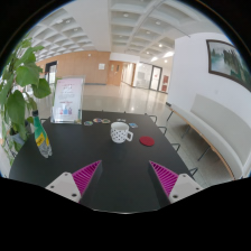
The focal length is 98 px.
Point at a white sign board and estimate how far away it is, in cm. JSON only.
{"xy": [68, 101], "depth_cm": 56.8}
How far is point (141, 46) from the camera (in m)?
4.67
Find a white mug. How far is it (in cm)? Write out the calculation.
Location: (120, 132)
Edge pixels: (110, 132), (131, 132)
Apparent size = 131 - 110 = 21 px
Physical size ≈ 10.5 cm
Distance = focal length * physical size / apparent size = 98 * 10.5 / 21 = 49.0 cm
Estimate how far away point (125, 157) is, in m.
0.41
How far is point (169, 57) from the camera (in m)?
4.41
